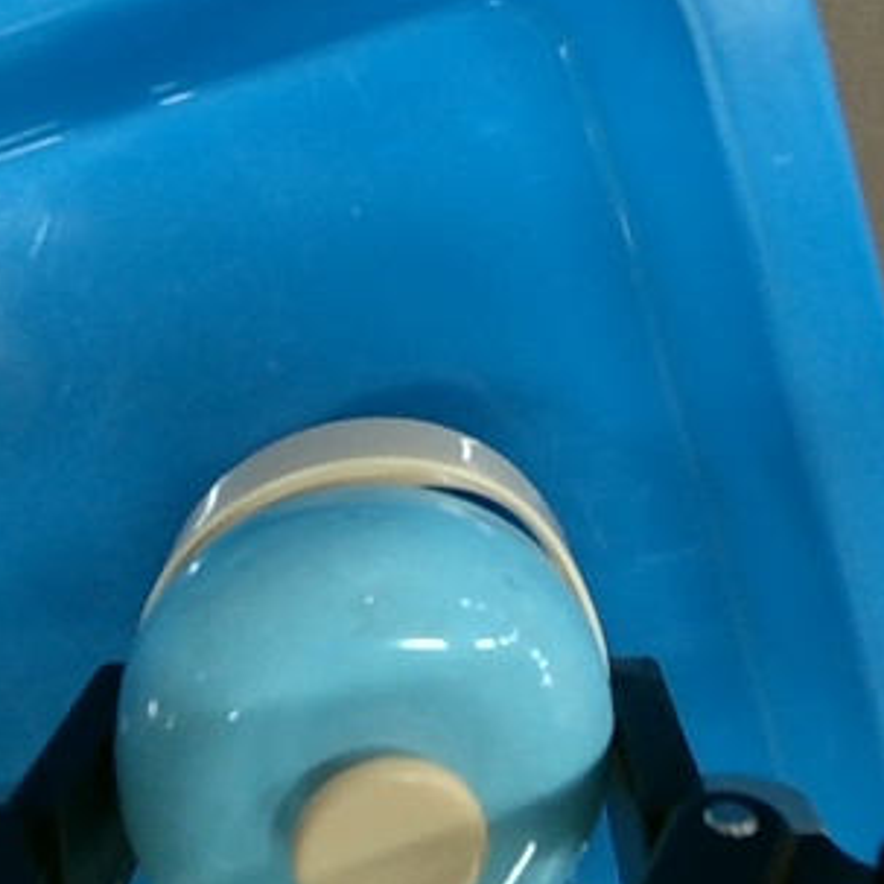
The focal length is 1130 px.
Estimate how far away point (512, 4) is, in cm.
14.9
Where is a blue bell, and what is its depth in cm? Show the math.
Pixel: (363, 716)
Edge pixels: (121, 704), (611, 704)
Apparent span = 611 - 121 = 490 px
Actual span ≈ 5.4 cm
Distance = focal length · actual span / apparent span = 1130 · 5.4 / 490 = 12.5 cm
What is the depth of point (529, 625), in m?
0.122
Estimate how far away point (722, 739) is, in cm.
17.0
